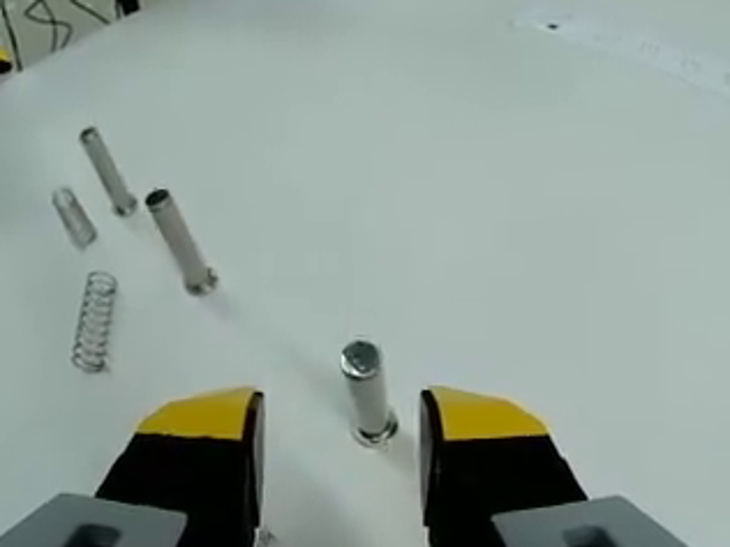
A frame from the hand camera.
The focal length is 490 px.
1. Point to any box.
no box visible
